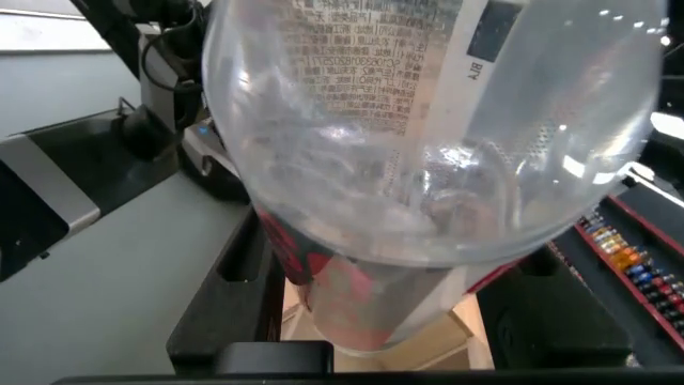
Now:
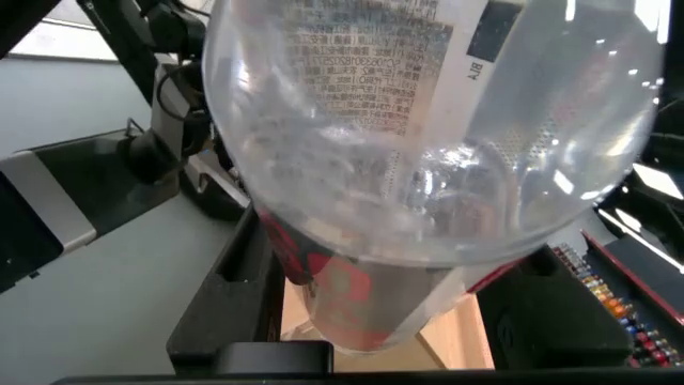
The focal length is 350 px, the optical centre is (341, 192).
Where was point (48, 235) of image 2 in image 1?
[52, 216]
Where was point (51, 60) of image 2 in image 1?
[40, 54]
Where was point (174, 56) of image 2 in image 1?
[156, 25]
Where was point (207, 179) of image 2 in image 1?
[211, 161]
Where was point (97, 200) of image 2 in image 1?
[97, 180]
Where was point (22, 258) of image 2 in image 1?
[32, 238]
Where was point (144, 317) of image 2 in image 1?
[164, 299]
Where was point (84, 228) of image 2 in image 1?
[88, 207]
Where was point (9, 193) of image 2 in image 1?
[7, 176]
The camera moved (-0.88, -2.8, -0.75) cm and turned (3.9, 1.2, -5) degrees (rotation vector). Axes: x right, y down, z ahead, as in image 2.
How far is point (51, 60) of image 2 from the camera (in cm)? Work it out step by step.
Same point in image 1: (40, 54)
Lens distortion: small
Corrected for the turn = (40, 54) rotated by (-3.9, -1.2, 5) degrees = (47, 53)
Disparity in y = 53 − 60 = -7 px, too small to triangulate
Depth by eye ≈ 148.7 cm
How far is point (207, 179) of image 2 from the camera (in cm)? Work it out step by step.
Same point in image 1: (211, 161)
Lens distortion: small
Corrected for the turn = (211, 161) rotated by (-3.9, -1.2, 5) degrees = (205, 173)
Disparity in y = 173 − 179 = -6 px, too small to triangulate
Depth by eye ≈ 174.8 cm
